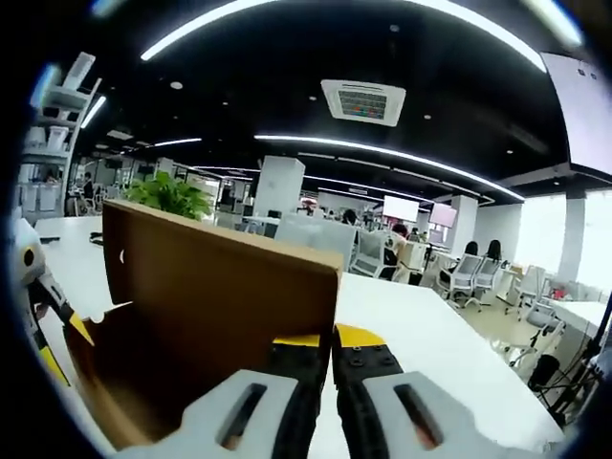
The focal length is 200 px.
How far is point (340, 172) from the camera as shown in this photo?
4.888 meters

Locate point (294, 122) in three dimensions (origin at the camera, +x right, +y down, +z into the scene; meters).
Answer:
(-0.517, -1.992, 3.220)

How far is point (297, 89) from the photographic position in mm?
2204

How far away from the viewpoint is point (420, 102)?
6.431ft

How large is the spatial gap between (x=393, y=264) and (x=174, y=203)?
2.339 metres

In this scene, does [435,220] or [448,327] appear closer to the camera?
[448,327]

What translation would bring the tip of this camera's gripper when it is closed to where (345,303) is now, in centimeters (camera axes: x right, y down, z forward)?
(6.4, 17.4, 49.9)

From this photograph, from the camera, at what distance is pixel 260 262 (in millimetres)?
113

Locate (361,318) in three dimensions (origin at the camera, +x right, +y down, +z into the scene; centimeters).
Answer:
(11.2, 24.5, 53.3)

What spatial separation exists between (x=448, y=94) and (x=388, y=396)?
2709 mm

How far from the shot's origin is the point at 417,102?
1.976 meters

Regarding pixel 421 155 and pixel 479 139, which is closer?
pixel 479 139

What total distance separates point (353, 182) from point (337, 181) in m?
0.407

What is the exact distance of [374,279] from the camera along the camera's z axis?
0.970 meters

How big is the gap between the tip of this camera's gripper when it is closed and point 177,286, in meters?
0.133

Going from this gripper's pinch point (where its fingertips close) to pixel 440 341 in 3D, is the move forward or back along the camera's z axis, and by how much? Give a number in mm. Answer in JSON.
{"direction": "forward", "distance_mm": 294}

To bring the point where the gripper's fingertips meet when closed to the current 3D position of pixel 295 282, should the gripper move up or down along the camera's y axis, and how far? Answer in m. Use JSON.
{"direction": "up", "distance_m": 0.028}

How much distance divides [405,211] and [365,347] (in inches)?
134.25

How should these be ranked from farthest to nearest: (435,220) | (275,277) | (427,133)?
(435,220) → (427,133) → (275,277)

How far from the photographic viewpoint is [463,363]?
0.312 m

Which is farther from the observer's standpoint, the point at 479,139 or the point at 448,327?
the point at 479,139

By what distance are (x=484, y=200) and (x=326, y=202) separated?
14.824 ft

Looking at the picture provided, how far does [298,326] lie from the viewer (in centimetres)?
11.0

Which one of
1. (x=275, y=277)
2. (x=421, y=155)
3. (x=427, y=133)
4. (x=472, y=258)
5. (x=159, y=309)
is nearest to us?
(x=275, y=277)

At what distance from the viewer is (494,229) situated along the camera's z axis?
3.812 meters

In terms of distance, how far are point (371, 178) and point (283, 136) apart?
2378 millimetres

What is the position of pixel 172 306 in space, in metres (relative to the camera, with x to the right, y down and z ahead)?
(-0.135, 0.066, 0.135)
